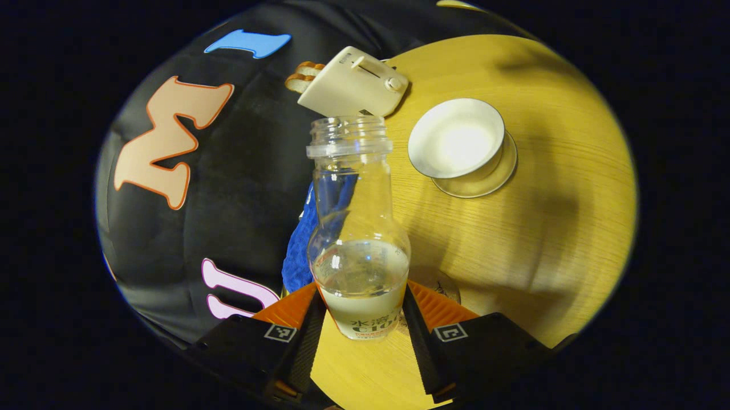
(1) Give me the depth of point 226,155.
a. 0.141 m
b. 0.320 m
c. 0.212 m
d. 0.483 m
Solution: b.
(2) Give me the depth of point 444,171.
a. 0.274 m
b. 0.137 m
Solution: b.
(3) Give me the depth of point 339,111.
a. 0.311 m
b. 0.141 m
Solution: a.
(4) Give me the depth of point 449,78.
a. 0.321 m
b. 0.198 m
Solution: b.
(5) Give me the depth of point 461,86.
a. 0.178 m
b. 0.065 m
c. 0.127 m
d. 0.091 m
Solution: a.
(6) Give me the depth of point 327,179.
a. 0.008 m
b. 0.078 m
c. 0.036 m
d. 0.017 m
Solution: b.
